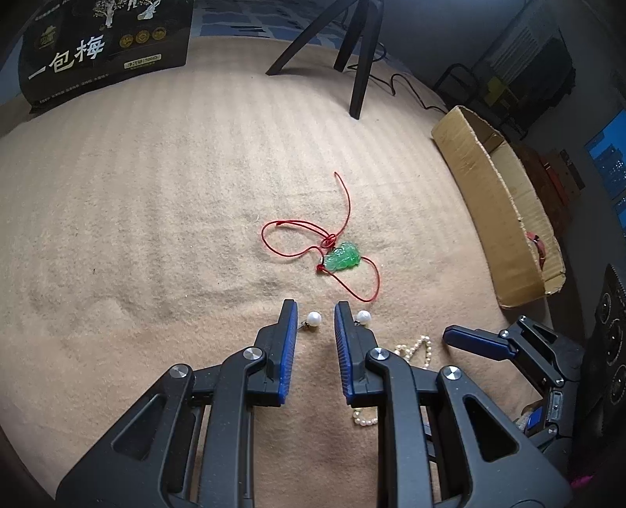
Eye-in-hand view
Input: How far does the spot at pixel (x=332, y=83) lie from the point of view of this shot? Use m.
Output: 0.271
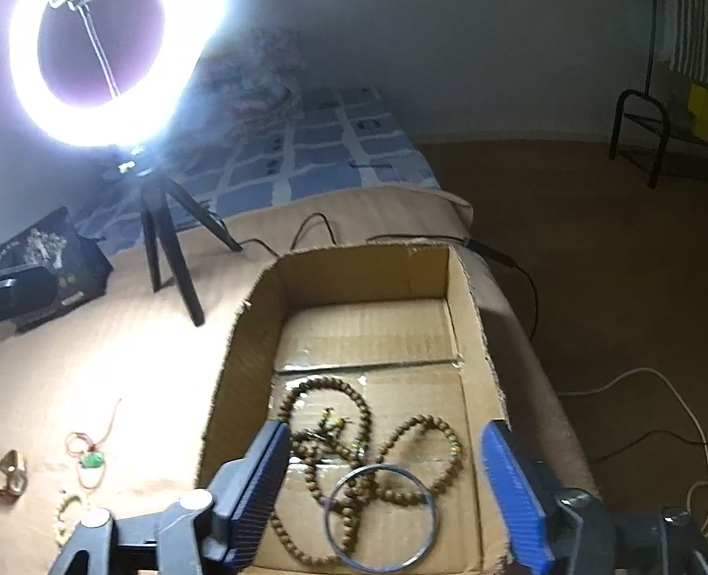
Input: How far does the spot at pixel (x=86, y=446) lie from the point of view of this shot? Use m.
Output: 0.277
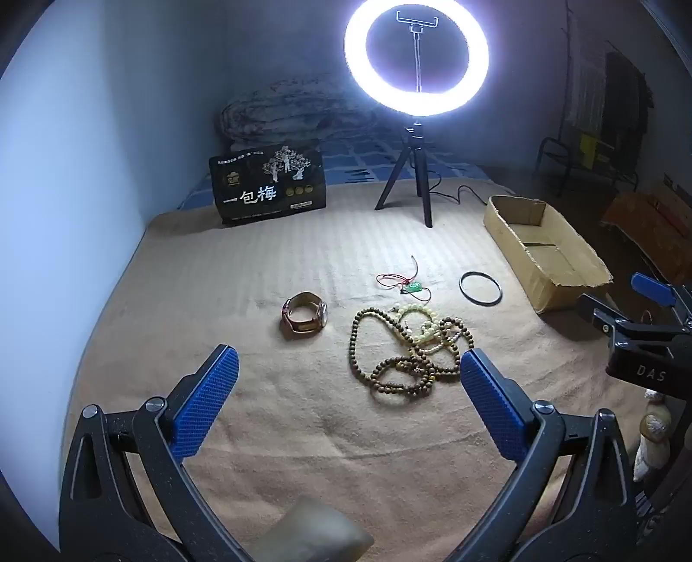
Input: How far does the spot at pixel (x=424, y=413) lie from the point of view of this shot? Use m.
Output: 0.241
